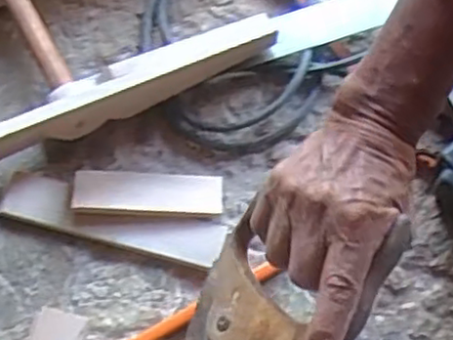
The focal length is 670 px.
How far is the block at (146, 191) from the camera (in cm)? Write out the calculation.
Endpoints: (71, 191), (222, 197)
True size ≈ 12.1 cm
Apparent size = √((222 − 71)² + (197 − 191)²) = 151 px
Distance = focal length × true size / apparent size = 670 × 12.1 / 151 = 53.7 cm
